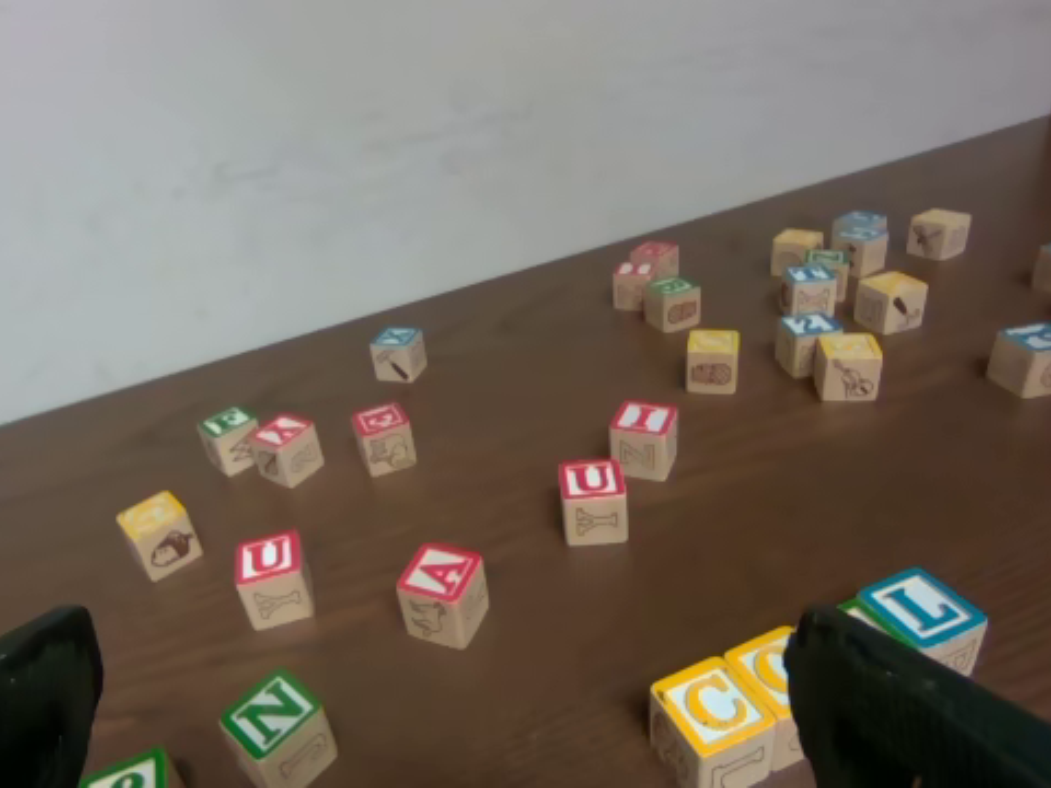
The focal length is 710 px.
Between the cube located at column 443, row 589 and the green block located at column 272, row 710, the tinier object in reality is the green block.
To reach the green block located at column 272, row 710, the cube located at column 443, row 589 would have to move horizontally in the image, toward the left.
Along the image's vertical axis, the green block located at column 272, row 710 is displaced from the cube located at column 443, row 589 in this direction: down.
